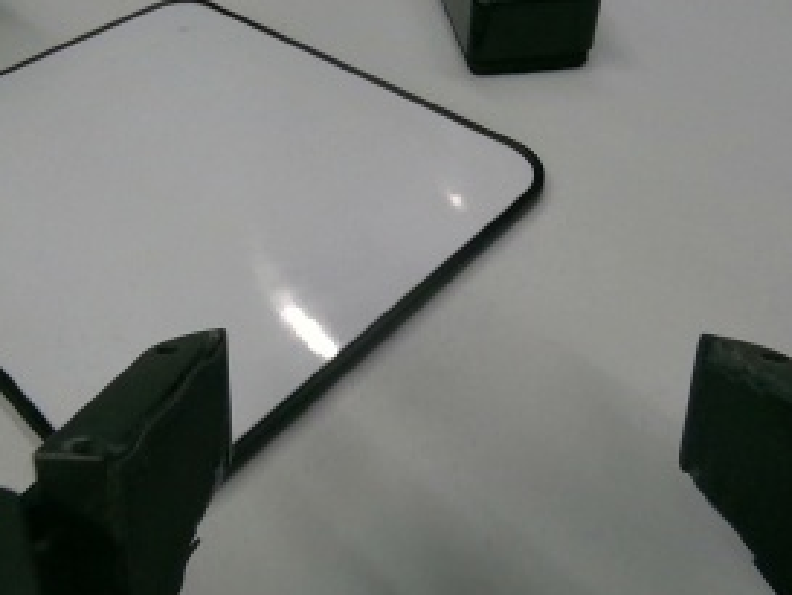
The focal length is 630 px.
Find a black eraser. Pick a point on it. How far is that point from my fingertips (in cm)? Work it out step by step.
Where the fingertips would meet: pixel (443, 355), depth ≈ 11.2 cm
Black eraser: pixel (523, 13), depth ≈ 22.6 cm
Forward = object depth - fingertip depth = 22.6 - 11.2 = 11.4 cm
Right of the fingertips ≈ 3.8 cm
Down from the fingertips ≈ -11.7 cm
Straight-line distance = √(forward² + right² + down²) = √(11.4² + 3.8² + (-11.7)²) = 16.8 cm
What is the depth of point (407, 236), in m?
0.18
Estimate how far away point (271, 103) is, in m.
0.23
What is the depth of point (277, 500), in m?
0.14
